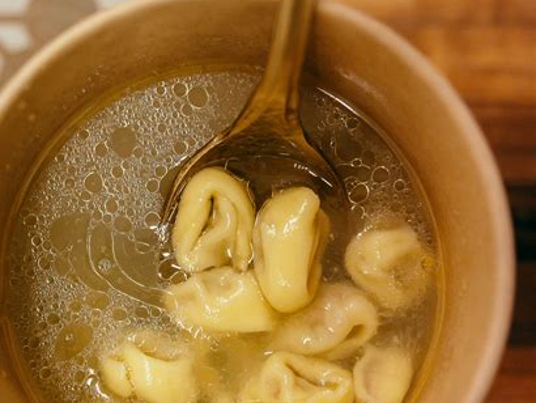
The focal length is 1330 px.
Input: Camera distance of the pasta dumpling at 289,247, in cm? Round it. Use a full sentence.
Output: From the lens, the pasta dumpling at 289,247 is about 28 cm away.
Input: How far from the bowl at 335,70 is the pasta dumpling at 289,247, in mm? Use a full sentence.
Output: As the crow flies, the pasta dumpling at 289,247 to the bowl at 335,70 is 38 mm.
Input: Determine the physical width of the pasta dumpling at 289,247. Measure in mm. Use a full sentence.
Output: The estimated width of the pasta dumpling at 289,247 is 15 mm.
